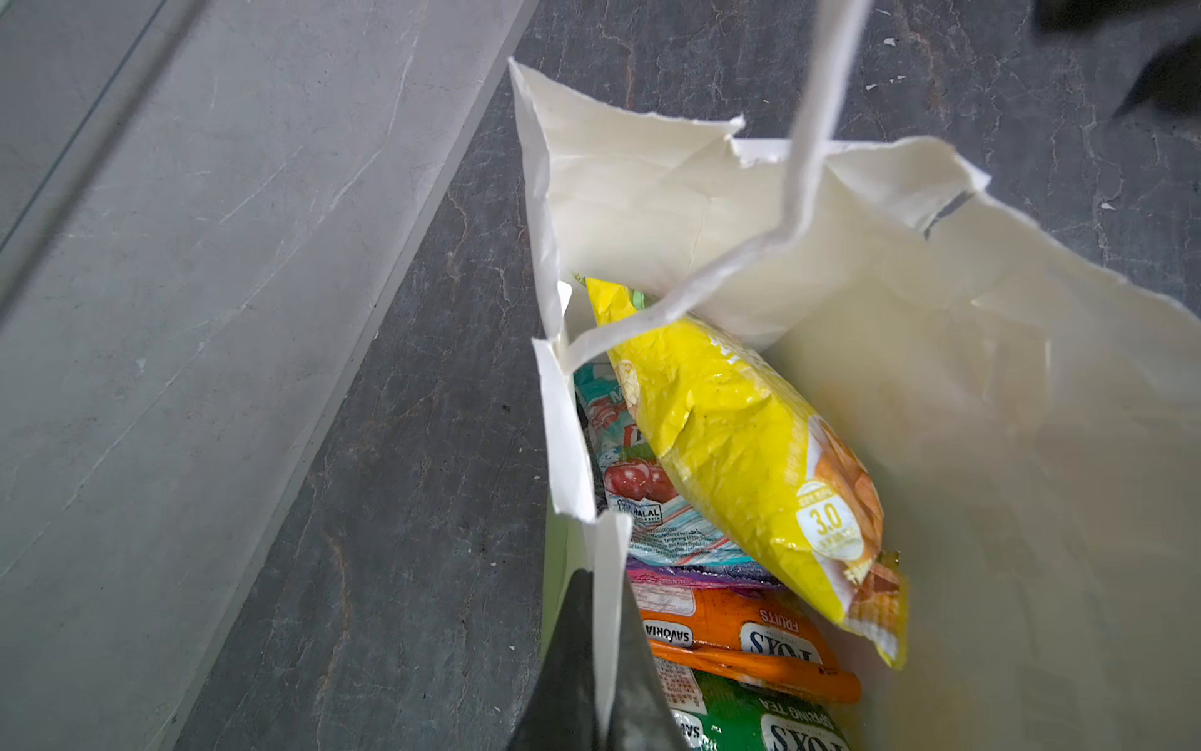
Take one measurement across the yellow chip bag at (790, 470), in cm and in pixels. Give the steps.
True span ~ 4.6 cm
Endpoints: (728, 535), (830, 429)
Span in pixels = sqrt((830 - 728)**2 + (535 - 429)**2) = 147 px
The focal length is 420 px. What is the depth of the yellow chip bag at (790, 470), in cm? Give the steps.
Depth = focal length * true span / span in pixels = 420 * 4.6 / 147 = 13.1 cm
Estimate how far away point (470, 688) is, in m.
0.327
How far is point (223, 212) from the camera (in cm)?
32.4
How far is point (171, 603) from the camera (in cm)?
37.0
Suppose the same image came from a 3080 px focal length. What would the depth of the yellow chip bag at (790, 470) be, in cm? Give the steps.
Depth = focal length * true span / span in pixels = 3080 * 4.6 / 147 = 96.4 cm
